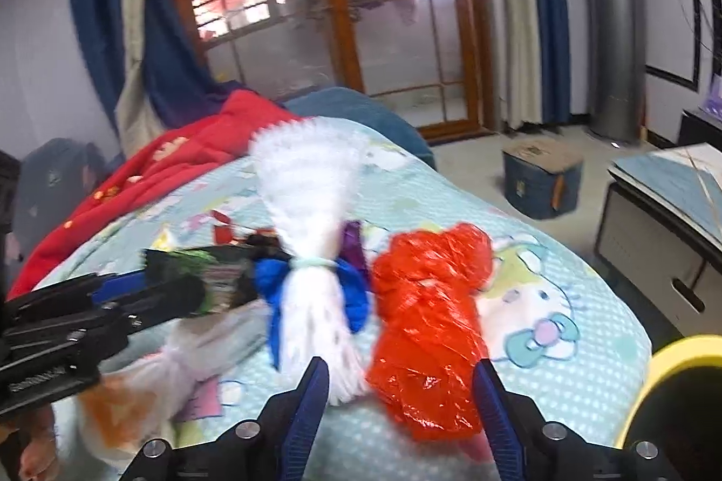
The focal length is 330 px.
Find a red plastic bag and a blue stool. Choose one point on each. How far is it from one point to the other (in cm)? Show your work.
Red plastic bag: pixel (429, 348), depth ≈ 13.4 cm
Blue stool: pixel (543, 170), depth ≈ 104.3 cm
Offset across the image ≈ 65.0 cm
Depth offset = 104.3 - 13.4 = 90.9 cm
Straight-line distance = sqrt(offset across the image^2 + depth offset^2) = sqrt(65.0^2 + 90.9^2) = 111.7 cm
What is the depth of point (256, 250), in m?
0.17
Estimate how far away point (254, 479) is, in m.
0.06
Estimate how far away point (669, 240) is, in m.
0.52
